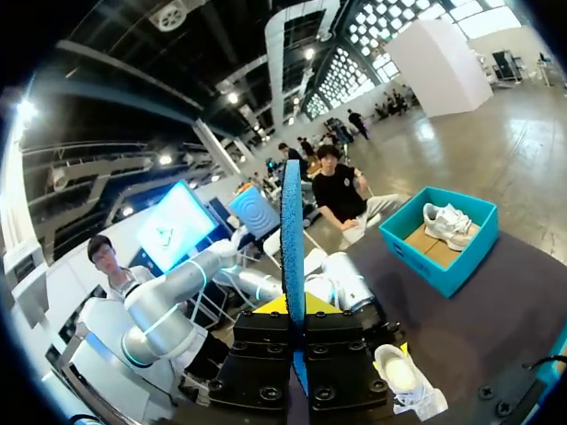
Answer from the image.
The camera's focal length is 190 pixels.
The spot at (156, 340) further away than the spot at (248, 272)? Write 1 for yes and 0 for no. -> 0
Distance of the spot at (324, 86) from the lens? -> I'd estimate 248 in.
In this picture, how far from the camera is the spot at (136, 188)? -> Somewhere near 169 in.
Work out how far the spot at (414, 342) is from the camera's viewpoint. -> Around 14 in.
